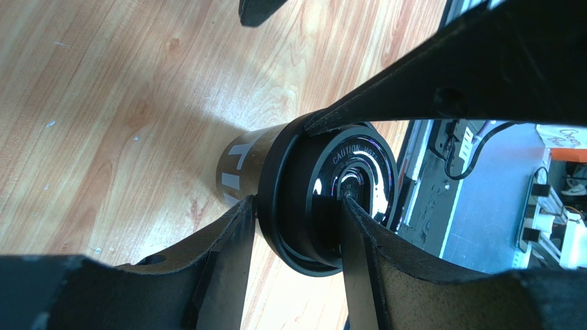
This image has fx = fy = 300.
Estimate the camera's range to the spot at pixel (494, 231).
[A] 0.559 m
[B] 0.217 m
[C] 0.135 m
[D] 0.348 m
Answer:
A
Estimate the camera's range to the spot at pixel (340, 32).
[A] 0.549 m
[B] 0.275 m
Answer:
B
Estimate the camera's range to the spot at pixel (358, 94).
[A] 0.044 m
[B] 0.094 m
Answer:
B
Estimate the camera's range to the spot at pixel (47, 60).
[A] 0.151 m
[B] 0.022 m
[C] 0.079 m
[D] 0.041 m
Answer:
A
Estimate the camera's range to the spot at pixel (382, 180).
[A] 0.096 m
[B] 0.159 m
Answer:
B
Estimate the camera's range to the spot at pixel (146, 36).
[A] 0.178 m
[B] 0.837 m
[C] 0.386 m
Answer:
A
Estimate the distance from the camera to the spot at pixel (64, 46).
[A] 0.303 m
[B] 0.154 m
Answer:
B
